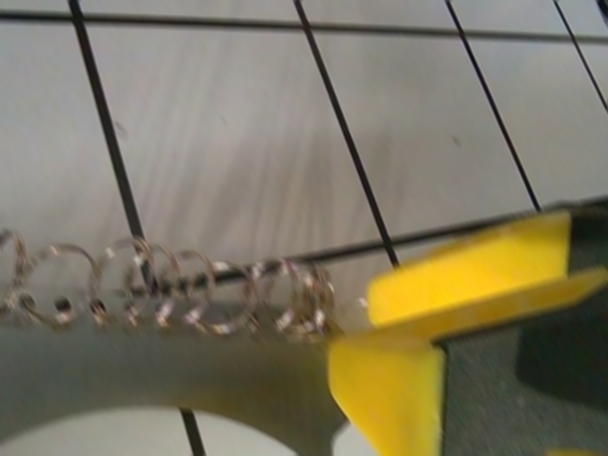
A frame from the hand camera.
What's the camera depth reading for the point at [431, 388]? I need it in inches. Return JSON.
{"result_in": 4.7}

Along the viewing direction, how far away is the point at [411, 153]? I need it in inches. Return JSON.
{"result_in": 10.6}

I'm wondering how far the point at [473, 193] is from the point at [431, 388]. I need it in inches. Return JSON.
{"result_in": 6.9}

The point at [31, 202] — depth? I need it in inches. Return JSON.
{"result_in": 6.7}

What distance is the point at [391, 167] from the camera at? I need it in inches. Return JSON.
{"result_in": 10.2}

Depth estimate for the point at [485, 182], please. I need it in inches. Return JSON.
{"result_in": 11.3}

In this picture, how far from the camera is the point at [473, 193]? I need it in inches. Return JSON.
{"result_in": 11.0}

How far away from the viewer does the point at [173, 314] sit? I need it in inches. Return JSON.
{"result_in": 7.1}

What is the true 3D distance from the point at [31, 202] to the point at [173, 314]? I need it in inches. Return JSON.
{"result_in": 2.1}

